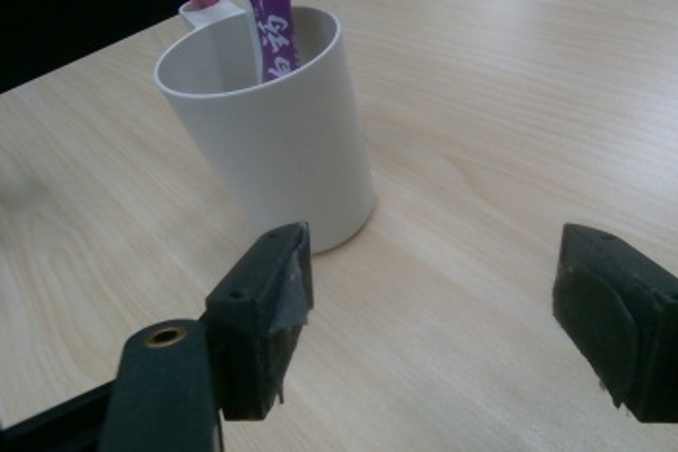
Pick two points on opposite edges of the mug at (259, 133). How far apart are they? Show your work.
Actual size ≈ 6.5 cm
Edge pixels: (198, 146), (356, 114)
Size in pixels = √((356 − 198)² + (146 − 114)²) = 161 px
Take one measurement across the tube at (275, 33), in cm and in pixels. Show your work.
Actual size ≈ 1.3 cm
Edge pixels: (257, 37), (291, 31)
Size in pixels = √((291 − 257)² + (37 − 31)²) = 35 px
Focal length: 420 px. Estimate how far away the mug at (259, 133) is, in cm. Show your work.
Distance = focal length × actual size ÷ size in pixels = 420 × 6.5 ÷ 161 = 17.0 cm
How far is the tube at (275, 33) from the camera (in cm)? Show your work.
Distance = focal length × actual size ÷ size in pixels = 420 × 1.3 ÷ 35 = 15.6 cm
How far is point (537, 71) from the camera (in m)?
0.301
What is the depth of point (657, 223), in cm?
19.6
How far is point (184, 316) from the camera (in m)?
0.201
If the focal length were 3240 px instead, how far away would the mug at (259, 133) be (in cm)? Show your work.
Distance = focal length × actual size ÷ size in pixels = 3240 × 6.5 ÷ 161 = 130.8 cm
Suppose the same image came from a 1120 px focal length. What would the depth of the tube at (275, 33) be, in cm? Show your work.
Distance = focal length × actual size ÷ size in pixels = 1120 × 1.3 ÷ 35 = 41.6 cm
